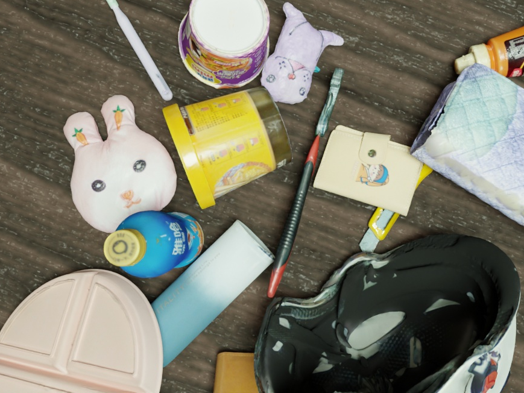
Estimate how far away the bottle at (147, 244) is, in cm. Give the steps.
Endpoints: (104, 243), (203, 243)
Actual size ≈ 9.9 cm
Size in pixels = 203 − 104 = 99 px
Focal length ≈ 550 px
Distance from the camera = focal length × actual size / size in pixels = 550 × 9.9 / 99 = 55.0 cm
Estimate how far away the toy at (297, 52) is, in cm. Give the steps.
Endpoints: (325, 30), (277, 102)
Actual size ≈ 10.1 cm
Size in pixels = √((325 − 277)² + (102 − 30)²) = 87 px
Distance from the camera = focal length × actual size / size in pixels = 550 × 10.1 / 87 = 63.9 cm
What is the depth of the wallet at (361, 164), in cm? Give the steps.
Endpoints: (323, 153), (419, 183)
Actual size ≈ 11.7 cm
Size in pixels = √((419 − 323)² + (183 − 153)²) = 101 px
Distance from the camera = focal length × actual size / size in pixels = 550 × 11.7 / 101 = 63.7 cm
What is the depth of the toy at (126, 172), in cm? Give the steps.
Endpoints: (109, 97), (161, 210)
Actual size ≈ 14.4 cm
Size in pixels = √((161 − 109)² + (210 − 97)²) = 124 px
Distance from the camera = focal length × actual size / size in pixels = 550 × 14.4 / 124 = 63.9 cm
